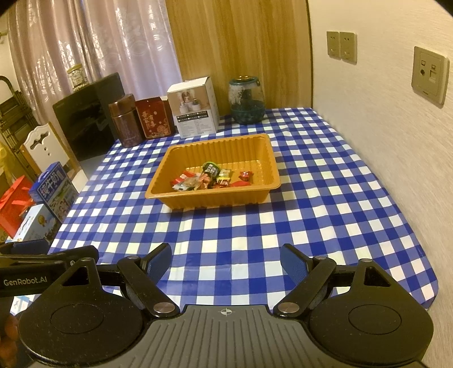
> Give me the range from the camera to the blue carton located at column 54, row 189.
Estimated at 79.3 cm.
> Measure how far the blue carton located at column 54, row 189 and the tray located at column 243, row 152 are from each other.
~93.2 cm
